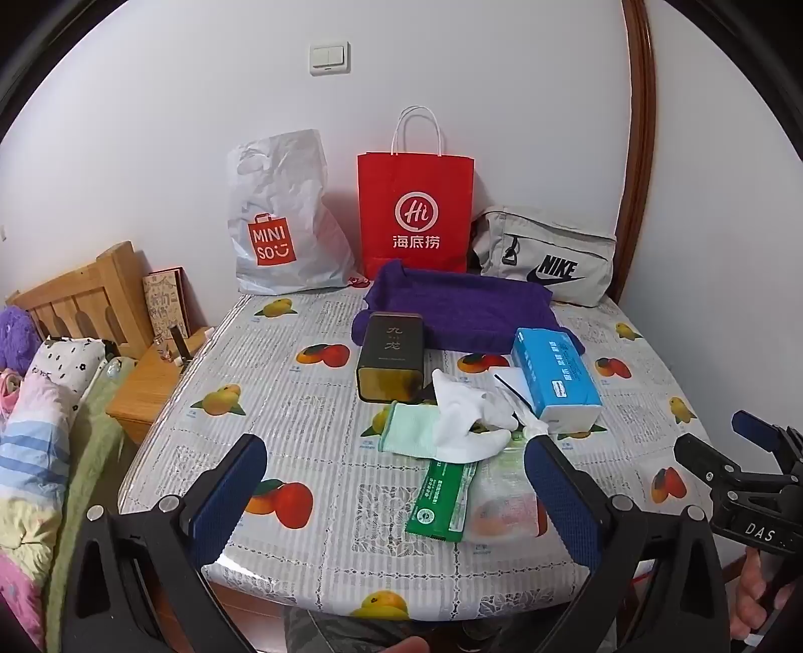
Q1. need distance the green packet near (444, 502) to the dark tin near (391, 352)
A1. 18.6 cm

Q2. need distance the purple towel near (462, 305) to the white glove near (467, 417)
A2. 34.1 cm

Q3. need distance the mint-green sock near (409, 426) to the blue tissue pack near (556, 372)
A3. 20.1 cm

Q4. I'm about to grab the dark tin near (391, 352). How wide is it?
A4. 7.9 cm

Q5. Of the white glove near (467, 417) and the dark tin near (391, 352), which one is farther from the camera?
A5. The dark tin

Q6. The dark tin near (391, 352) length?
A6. 12.9 cm

